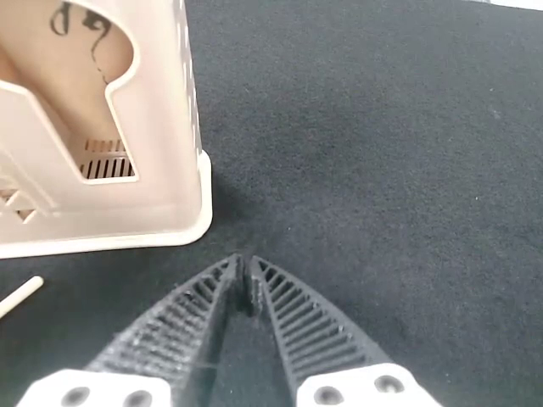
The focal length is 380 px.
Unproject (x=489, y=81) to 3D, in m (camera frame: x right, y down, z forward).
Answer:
(0.170, -0.089, 0.295)

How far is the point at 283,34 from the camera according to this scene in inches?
12.55

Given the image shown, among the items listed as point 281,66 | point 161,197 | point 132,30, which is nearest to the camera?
point 132,30

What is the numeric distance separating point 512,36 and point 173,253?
0.338m

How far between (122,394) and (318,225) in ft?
0.513

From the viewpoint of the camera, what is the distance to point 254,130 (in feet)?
0.843

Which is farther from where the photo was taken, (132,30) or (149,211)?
(149,211)

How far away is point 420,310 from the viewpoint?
0.192 metres

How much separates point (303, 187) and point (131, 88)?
0.125m

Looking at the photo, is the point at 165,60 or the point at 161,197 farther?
the point at 161,197

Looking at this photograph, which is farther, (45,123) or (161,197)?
(161,197)

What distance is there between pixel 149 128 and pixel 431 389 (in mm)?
164

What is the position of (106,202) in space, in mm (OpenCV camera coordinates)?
(-75, 2, 181)

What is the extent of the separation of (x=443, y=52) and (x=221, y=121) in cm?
19.2

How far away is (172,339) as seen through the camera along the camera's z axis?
9.0 centimetres

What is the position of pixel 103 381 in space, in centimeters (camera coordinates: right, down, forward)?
(-3.2, 3.6, 7.5)

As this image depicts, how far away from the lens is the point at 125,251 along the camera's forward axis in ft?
0.659

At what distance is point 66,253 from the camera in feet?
0.650

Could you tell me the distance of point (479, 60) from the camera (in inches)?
12.20

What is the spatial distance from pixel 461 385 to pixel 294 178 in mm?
134

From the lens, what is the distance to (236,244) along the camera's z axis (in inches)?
8.16

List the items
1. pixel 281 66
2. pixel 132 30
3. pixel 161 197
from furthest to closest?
pixel 281 66
pixel 161 197
pixel 132 30

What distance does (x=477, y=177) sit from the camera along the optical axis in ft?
0.787
